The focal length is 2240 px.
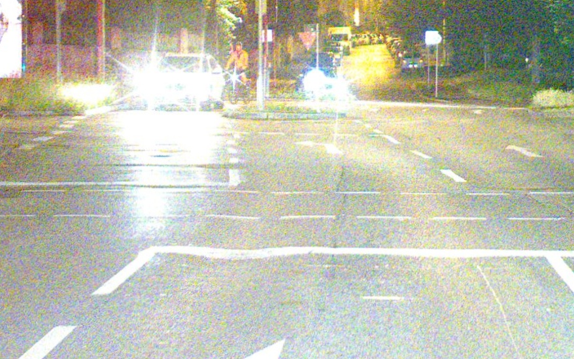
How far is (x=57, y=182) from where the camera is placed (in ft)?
86.2

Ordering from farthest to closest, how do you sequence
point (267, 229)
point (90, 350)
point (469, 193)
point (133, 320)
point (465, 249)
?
point (469, 193)
point (267, 229)
point (465, 249)
point (133, 320)
point (90, 350)

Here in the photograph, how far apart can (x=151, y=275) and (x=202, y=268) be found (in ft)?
2.57

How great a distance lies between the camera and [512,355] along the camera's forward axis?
1139 centimetres

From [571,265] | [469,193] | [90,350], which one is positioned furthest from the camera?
[469,193]

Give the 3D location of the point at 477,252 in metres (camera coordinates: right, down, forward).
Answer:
(1.47, 0.56, 17.28)

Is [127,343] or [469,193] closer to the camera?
[127,343]

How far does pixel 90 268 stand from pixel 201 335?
3.67 meters

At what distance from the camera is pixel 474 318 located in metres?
13.1

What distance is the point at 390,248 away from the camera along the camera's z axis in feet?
57.5

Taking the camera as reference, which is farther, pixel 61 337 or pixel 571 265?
pixel 571 265

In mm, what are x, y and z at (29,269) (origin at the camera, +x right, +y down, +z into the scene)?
(-1798, 619, 15784)

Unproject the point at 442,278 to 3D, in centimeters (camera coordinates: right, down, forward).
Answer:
(106, 67, 1532)

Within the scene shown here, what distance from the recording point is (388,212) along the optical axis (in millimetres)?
21722

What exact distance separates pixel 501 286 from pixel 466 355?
3.32 meters

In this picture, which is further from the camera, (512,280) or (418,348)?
(512,280)

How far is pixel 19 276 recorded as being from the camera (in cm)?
1540

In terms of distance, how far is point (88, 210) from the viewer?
21.7 meters

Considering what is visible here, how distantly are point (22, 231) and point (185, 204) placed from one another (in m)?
4.06

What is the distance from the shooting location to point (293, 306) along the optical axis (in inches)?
527

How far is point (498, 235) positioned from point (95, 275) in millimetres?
4842

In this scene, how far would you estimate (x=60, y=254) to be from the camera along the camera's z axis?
56.1 feet

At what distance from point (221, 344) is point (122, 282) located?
9.79 feet
